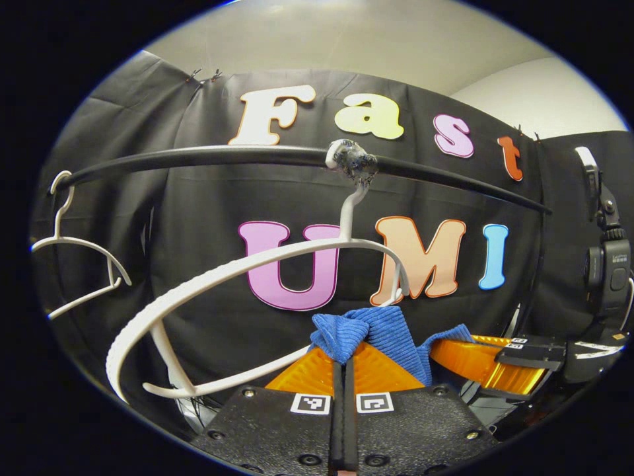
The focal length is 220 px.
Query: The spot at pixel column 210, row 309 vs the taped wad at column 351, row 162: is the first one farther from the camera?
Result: Yep
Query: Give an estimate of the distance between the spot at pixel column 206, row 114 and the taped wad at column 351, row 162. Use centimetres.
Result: 75.5 cm
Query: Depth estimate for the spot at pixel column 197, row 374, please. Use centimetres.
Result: 54.3 cm
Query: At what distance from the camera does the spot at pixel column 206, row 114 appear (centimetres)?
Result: 56.4 cm
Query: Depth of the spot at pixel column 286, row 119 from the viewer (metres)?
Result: 0.601 m
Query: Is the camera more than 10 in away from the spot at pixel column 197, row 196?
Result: Yep
